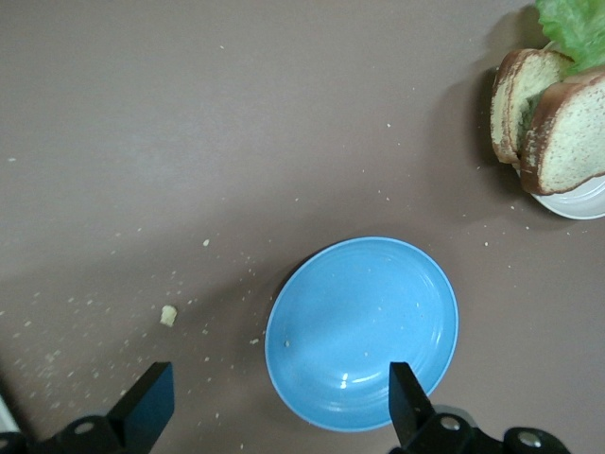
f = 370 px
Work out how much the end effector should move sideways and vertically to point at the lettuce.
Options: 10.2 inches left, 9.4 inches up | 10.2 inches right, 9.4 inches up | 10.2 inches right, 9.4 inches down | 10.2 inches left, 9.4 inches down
10.2 inches right, 9.4 inches up
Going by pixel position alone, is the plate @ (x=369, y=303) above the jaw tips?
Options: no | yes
yes
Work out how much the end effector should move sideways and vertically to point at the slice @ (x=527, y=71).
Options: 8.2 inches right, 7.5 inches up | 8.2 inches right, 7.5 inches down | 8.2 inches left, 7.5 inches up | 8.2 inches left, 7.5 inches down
8.2 inches right, 7.5 inches up
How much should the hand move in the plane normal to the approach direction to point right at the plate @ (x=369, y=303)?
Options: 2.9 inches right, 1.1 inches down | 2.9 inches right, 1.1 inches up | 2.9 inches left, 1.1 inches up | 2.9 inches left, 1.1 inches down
2.9 inches right, 1.1 inches down
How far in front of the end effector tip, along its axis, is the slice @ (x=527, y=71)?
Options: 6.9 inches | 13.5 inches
6.9 inches
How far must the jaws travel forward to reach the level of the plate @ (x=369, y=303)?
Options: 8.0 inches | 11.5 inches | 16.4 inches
8.0 inches
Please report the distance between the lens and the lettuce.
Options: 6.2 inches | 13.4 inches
13.4 inches
